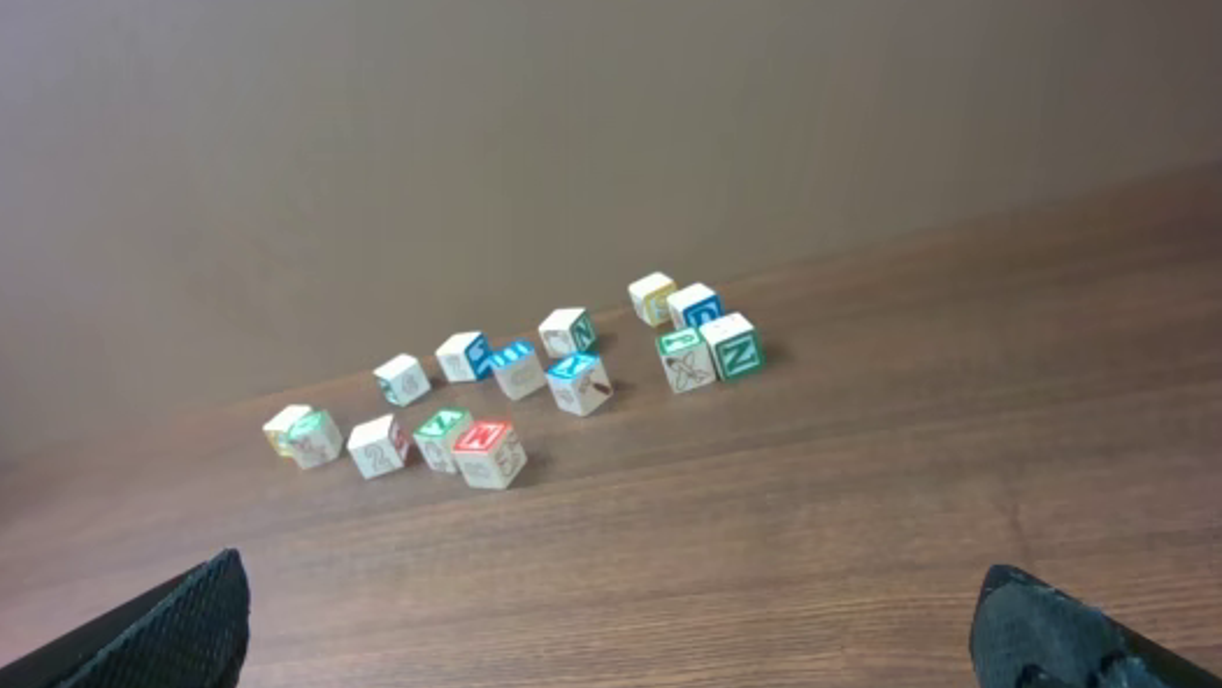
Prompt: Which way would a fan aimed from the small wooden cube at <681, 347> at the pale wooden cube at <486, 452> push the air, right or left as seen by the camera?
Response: left

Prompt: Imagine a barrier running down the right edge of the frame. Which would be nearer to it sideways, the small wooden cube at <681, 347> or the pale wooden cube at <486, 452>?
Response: the small wooden cube

